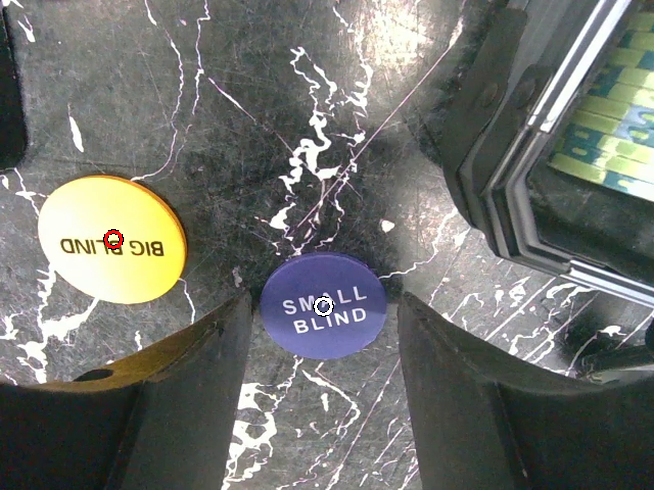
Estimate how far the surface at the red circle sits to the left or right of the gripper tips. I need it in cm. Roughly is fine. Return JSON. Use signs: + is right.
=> {"right_cm": -7}
